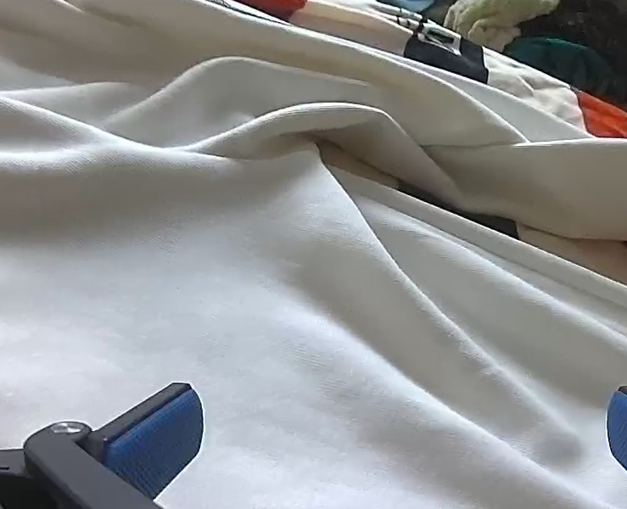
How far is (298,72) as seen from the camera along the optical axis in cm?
33.8

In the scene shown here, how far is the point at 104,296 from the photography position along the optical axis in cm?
24.1

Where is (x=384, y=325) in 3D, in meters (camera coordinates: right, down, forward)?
(0.029, 0.030, 0.262)

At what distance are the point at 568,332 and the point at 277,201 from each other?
155 mm

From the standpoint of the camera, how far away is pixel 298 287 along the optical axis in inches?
10.49

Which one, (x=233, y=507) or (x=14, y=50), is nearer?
(x=233, y=507)

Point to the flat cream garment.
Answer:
(145, 224)

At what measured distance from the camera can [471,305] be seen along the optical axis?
294mm

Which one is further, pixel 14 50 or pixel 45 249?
pixel 14 50

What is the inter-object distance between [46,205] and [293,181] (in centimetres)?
11.8

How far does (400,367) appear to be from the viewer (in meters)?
0.25

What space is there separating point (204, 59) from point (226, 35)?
19mm

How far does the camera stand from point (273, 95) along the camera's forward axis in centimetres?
33.7

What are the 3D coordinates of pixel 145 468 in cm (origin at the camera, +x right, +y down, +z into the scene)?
(-3.4, 4.1, 11.5)

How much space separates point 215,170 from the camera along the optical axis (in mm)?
288

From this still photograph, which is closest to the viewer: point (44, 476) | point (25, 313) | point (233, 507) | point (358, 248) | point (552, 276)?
point (44, 476)

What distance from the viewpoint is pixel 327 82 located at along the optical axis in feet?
1.12

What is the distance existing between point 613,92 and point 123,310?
1.29m
